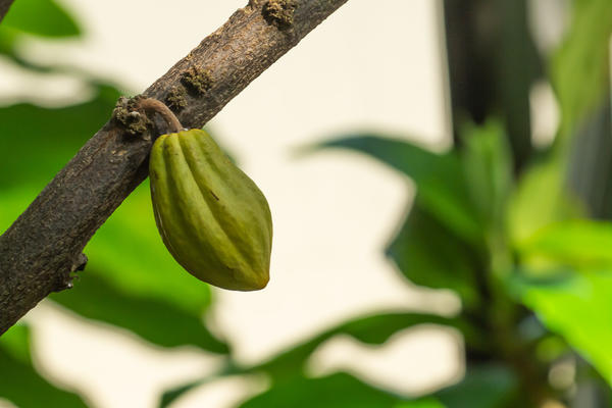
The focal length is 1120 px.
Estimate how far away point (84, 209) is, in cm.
87.3
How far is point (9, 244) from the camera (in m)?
0.888
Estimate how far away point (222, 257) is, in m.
0.867
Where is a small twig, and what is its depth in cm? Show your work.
Location: (161, 112)
Edges: (141, 99), (182, 129)
Size in the image = √((182 − 141)² + (129 − 99)²) = 51 px
Real size ≈ 3.9 cm
Distance = focal length × real size ÷ size in the image = 1120 × 3.9 ÷ 51 = 85.6 cm
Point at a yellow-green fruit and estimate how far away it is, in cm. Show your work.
Location: (210, 211)
Edges: (165, 136), (255, 289)
Size in the image = √((255 − 165)² + (289 − 136)²) = 178 px
Real size ≈ 13.7 cm
Distance = focal length × real size ÷ size in the image = 1120 × 13.7 ÷ 178 = 86.2 cm
